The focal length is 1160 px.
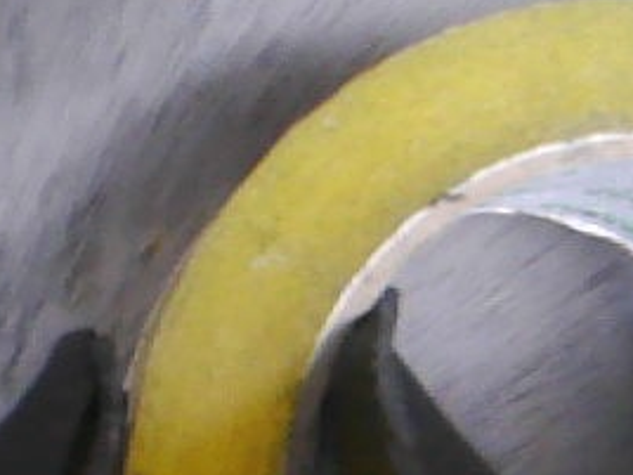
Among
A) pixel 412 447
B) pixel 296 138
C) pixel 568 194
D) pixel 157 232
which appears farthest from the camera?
pixel 157 232

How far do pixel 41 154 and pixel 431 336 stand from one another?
7.2cm

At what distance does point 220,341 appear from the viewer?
11.0 cm

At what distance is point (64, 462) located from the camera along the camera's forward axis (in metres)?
0.089

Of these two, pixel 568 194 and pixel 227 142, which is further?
pixel 227 142

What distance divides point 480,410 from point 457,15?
0.225 ft

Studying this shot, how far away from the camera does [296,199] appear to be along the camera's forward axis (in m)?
0.113

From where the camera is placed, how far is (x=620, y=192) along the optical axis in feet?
0.480

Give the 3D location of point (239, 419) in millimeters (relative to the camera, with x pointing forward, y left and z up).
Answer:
(110, 7, -17)

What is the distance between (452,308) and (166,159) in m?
0.055

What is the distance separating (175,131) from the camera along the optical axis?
0.187 m

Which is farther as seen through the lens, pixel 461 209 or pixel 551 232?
pixel 551 232

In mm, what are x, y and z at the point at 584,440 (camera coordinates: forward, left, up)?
(207, -46, -35)

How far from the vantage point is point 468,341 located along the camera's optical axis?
0.201m

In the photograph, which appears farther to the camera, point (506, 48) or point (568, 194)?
point (568, 194)

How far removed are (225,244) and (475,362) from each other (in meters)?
0.099

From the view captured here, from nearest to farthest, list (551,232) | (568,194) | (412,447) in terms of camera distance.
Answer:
1. (412,447)
2. (568,194)
3. (551,232)

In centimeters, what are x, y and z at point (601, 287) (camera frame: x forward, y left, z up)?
(21.0, -5.0, -0.9)

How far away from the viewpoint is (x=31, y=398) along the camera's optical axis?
102 millimetres

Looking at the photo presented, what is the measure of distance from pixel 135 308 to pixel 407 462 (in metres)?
0.098

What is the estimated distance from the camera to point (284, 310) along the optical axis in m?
0.111

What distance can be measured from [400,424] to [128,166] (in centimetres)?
9.8

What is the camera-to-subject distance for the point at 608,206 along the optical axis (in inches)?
6.18
